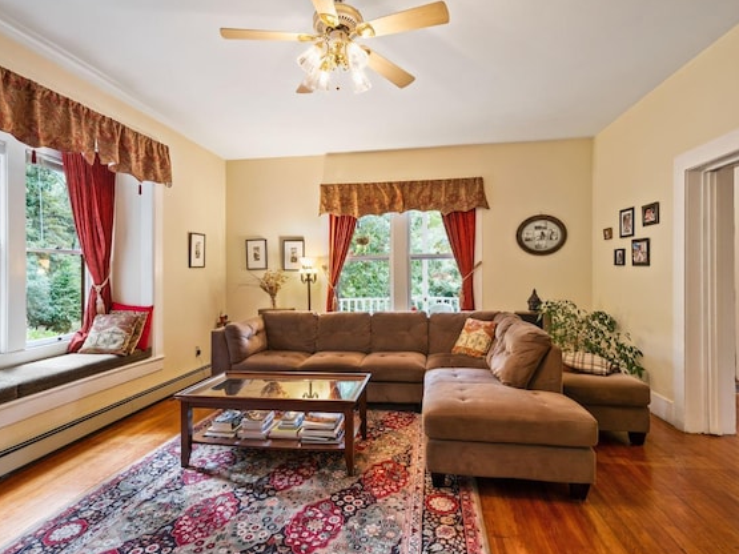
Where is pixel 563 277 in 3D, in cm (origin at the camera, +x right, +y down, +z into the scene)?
(233, 1, 425)

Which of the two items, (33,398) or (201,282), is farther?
(201,282)

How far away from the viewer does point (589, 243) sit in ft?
13.8

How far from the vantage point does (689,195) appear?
2.70 m

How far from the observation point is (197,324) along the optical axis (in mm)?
4261

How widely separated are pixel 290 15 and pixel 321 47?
1.32ft

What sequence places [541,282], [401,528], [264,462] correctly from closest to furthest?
[401,528]
[264,462]
[541,282]

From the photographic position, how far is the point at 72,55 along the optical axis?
8.48ft

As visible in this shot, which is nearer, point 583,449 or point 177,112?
point 583,449

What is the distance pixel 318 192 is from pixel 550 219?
2.91 metres

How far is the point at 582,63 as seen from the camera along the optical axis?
8.67ft

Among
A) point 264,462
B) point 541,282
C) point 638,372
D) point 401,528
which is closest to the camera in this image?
point 401,528

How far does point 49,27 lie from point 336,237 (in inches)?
120

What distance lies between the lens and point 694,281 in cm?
270

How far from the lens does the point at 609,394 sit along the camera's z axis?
2.51m

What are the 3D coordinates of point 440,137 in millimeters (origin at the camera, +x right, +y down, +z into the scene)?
(822, -1608, 4146)

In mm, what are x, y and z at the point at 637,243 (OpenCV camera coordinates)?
(2528, -320, 3338)

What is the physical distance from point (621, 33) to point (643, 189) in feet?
4.91

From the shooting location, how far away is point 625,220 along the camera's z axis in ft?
11.6

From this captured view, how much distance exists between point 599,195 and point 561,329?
1.62 meters

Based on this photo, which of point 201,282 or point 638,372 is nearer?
point 638,372

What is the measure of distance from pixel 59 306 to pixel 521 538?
3.88 meters

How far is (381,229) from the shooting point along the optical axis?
4769mm
